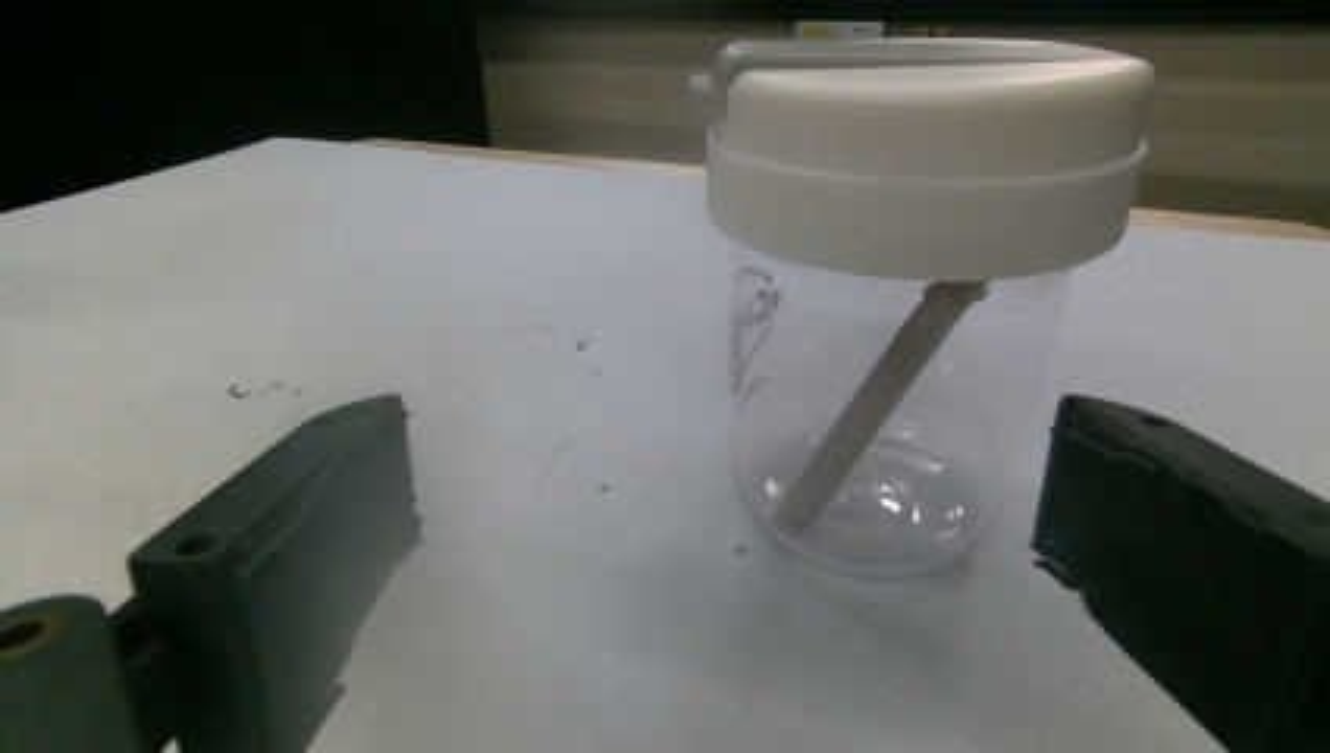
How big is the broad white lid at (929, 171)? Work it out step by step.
Real span: about 7.5 cm
Edge pixels: (709, 182), (1141, 162)
Span in the image = sqrt((1141 - 709)^2 + (182 - 162)^2) = 432 px
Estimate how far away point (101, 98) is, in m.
0.872
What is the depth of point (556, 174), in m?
0.503
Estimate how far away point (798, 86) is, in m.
0.112
